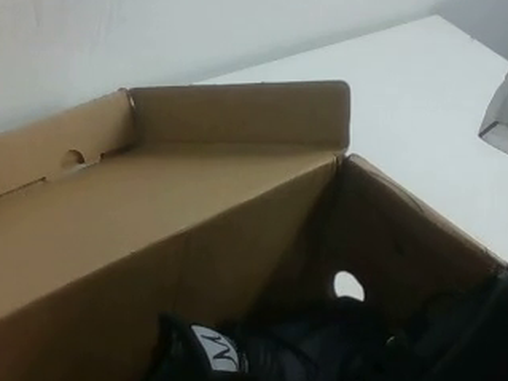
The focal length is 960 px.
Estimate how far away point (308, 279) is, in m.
0.627
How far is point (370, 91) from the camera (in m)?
0.893
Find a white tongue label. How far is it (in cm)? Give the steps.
Pixel: (220, 351)
Opposite edges: (209, 329), (230, 372)
Size in pixels = √((230 - 209)² + (372 - 329)²) = 48 px
Actual size ≈ 2.4 cm
Depth = focal length × actual size / size in pixels = 960 × 2.4 / 48 = 48.0 cm
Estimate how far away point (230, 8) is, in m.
0.818
